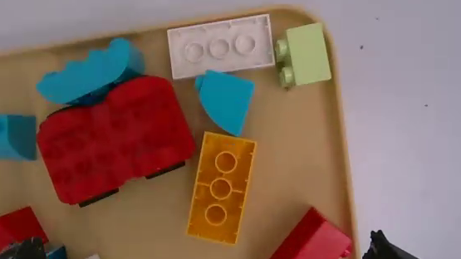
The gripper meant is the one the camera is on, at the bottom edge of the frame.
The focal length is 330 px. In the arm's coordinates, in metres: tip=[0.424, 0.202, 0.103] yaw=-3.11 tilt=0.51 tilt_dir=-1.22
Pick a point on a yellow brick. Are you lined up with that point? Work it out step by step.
Yellow brick: pixel (221, 188)
Going straight down, the gripper lands at: (233, 201)
Error right in the image: about -0.007 m
Error up in the image: about 0.008 m
Image right, in the arm's axes = (cos(yaw), sin(yaw)) = (cos(-3.11), sin(-3.11)) = (-1.000, -0.032)
Image up, in the arm's axes = (-sin(yaw), cos(yaw)) = (0.032, -1.000)
Move = error right * image right + error up * image up = -0.007 * (-1.000, -0.032) + 0.008 * (0.032, -1.000) = (0.007, -0.008) m
Target = tip + move = (0.424, 0.202) + (0.007, -0.008) = (0.431, 0.194) m
Length of the move = sqrt(0.007^2 + (-0.008)^2) = 0.011 m
Lined up (within 0.02 m)? 0.011 < 0.02, so yes
